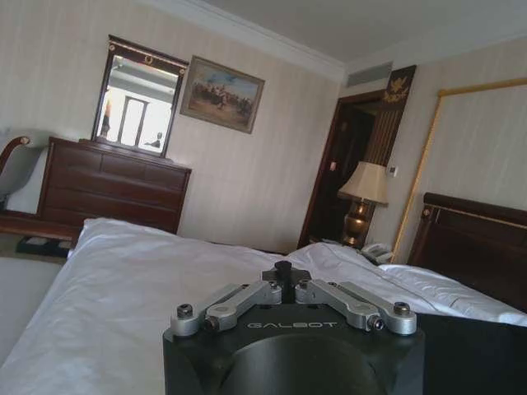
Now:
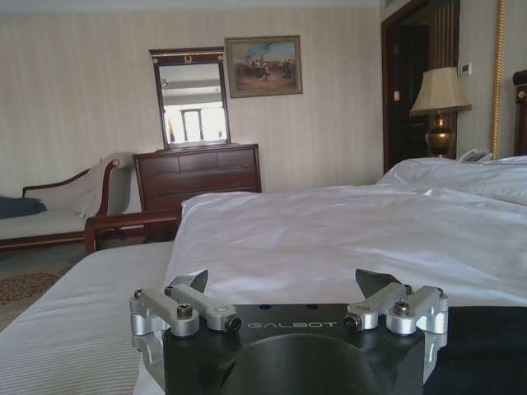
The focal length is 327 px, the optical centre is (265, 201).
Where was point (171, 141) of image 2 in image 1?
[102, 132]
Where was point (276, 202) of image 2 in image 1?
[184, 262]
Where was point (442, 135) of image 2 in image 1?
[358, 221]
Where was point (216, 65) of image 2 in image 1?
[175, 76]
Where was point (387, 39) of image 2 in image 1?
[339, 115]
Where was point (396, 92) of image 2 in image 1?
[333, 163]
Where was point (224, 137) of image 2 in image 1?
[160, 147]
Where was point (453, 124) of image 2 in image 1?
[369, 214]
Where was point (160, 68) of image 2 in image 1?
[115, 58]
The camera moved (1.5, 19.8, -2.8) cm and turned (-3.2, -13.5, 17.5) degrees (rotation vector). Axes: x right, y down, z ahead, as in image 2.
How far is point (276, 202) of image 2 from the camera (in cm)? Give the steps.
Same point in image 1: (184, 262)
Lens distortion: small
Corrected for the turn = (184, 262) rotated by (3.2, 13.5, -17.5) degrees = (280, 252)
Disparity in y = 252 - 202 = 50 px
Pixels from centre = 252 - 201 = 51 px
Depth = (focal length · move down - pixels from centre · move ahead) / disparity = (327 · 19.8 - 51 · (-2.8)) / 50 = (6474.6 - (-142.8)) / 50 = 6617.4 / 50 = 132.3 cm
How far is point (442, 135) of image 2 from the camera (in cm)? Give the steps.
Same point in image 1: (358, 221)
Lens distortion: small
Corrected for the turn = (358, 221) rotated by (3.2, 13.5, -17.5) degrees = (447, 160)
Disparity in y = 160 - 135 = 25 px
Pixels from centre = 160 - 201 = -41 px
Depth = (focal length · move down - pixels from centre · move ahead) / disparity = (327 · 19.8 - (-41) · (-2.8)) / 25 = (6474.6 - 114.8) / 25 = 6359.8 / 25 = 254.4 cm
